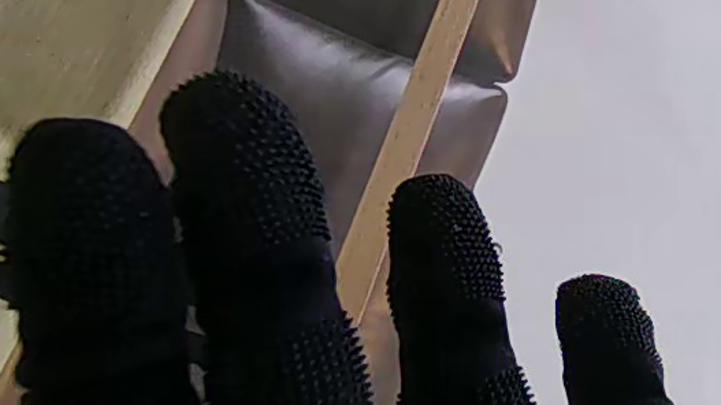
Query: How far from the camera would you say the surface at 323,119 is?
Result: The camera is 52.2 centimetres from the surface at 323,119.
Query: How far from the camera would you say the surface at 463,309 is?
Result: The camera is 10.7 centimetres from the surface at 463,309.
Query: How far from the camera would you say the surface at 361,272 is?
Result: The camera is 23.5 centimetres from the surface at 361,272.
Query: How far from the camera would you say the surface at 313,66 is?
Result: The camera is 52.8 centimetres from the surface at 313,66.
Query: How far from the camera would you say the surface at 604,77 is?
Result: The camera is 51.2 centimetres from the surface at 604,77.
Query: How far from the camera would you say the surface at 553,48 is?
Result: The camera is 52.0 centimetres from the surface at 553,48.
